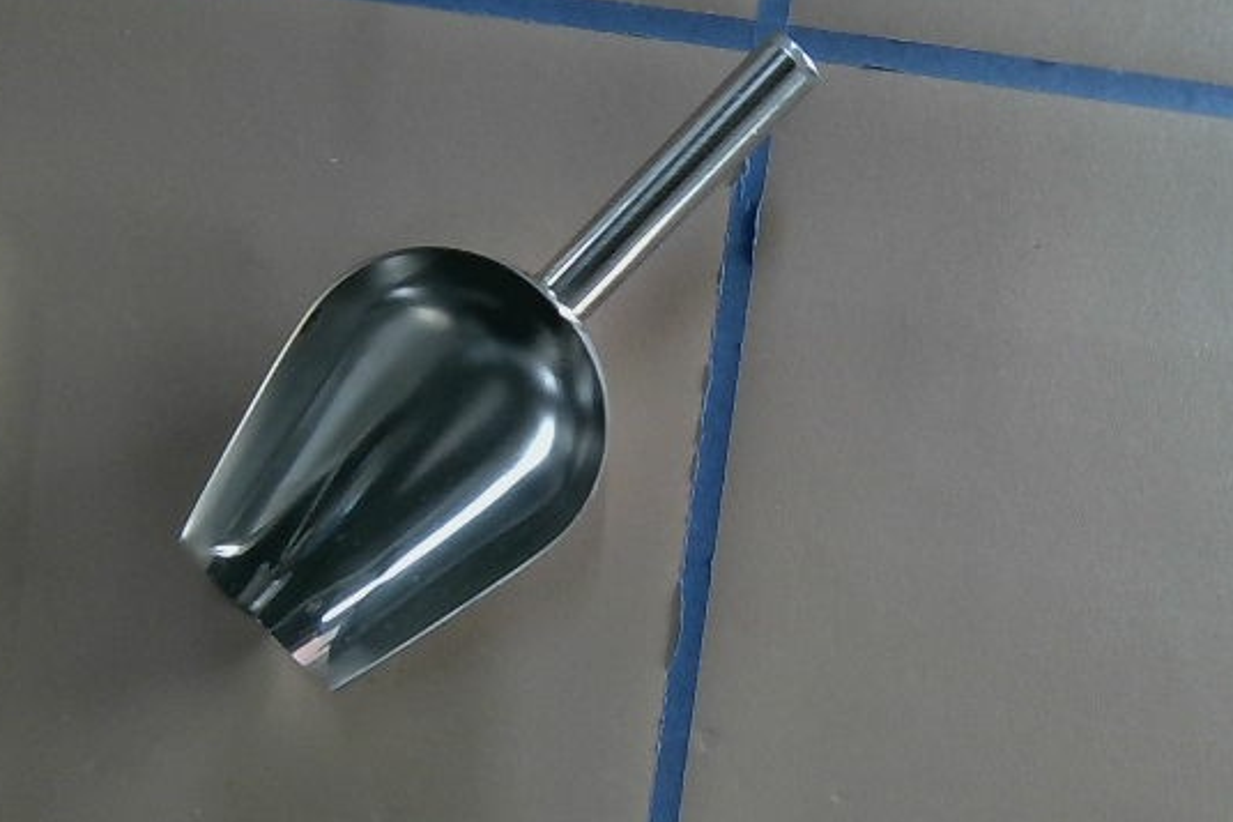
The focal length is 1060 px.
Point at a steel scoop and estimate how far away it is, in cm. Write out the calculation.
Location: (417, 445)
Edges: (246, 609), (801, 54)
Size in the image = sqrt((801 - 246)^2 + (609 - 54)^2) = 785 px
Real size: about 23.5 cm
Distance = focal length * real size / size in the image = 1060 * 23.5 / 785 = 31.7 cm
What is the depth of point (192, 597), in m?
0.350
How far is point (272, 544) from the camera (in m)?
0.327
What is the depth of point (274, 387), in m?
0.315
